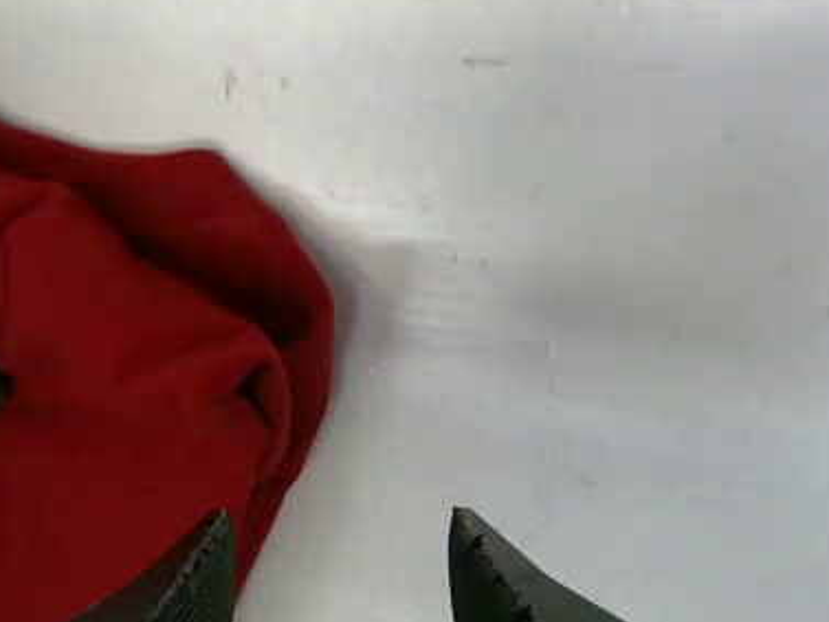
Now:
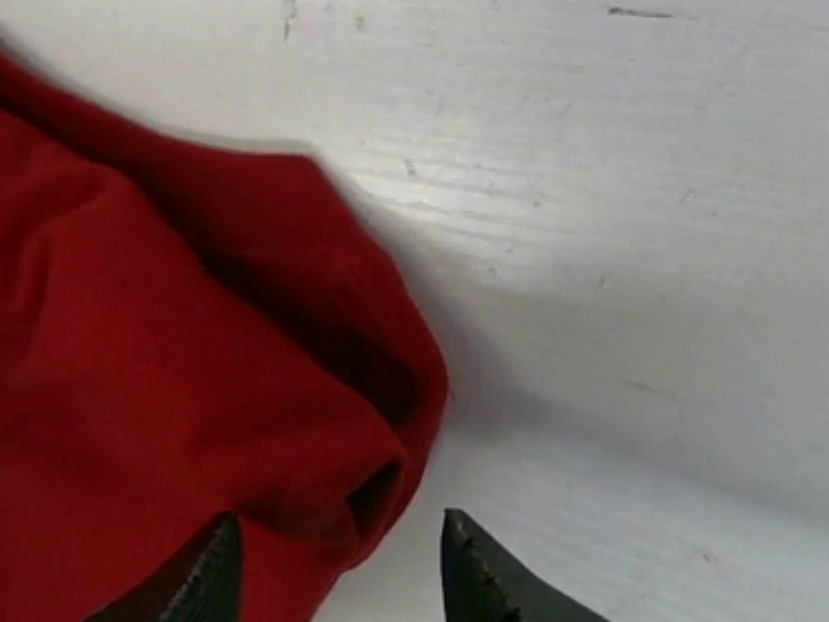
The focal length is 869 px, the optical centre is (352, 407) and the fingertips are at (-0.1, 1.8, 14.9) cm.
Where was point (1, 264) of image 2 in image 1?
out of view
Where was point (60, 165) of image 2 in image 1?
[15, 188]
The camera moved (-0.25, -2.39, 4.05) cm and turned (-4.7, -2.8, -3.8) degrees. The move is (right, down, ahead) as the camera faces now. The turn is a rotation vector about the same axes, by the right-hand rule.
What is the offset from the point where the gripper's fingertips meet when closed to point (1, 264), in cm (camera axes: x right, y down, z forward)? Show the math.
Same point in image 1: out of view, so can't triangulate
Estimated depth: about 18.6 cm
Right of the camera = (x - centre x) * depth / focal length = (1 - 352) * 18.6 / 869 = -7.5 cm
Down from the camera = (y - centre y) * depth / focal length = (264 - 407) * 18.6 / 869 = -3.1 cm
Offset = (right, down, depth) - fingertips = (-7.5, -3.1, 18.6) - (-0.1, 1.8, 14.9) = (-7.4, -4.9, 3.7) cm
Would closing now pinch that exact spot? no
